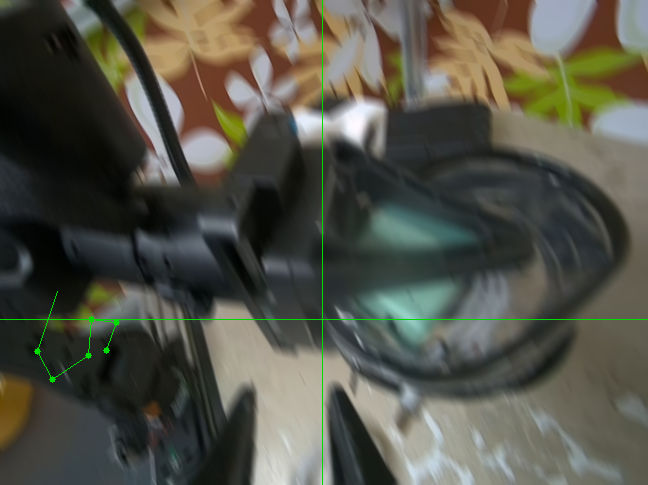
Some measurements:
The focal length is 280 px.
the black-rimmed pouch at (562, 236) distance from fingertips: 10.8 cm
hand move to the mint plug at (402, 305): right by 3.8 cm / up by 2.7 cm / forward by 1.6 cm
